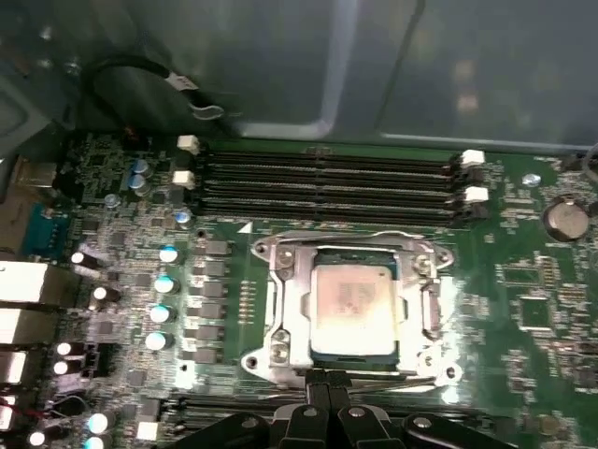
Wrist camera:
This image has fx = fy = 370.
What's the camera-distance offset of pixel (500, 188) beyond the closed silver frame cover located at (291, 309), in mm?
26 millimetres
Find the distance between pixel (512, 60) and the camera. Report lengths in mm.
145 millimetres
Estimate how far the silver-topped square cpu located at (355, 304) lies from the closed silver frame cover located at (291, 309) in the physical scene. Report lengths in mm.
31 millimetres
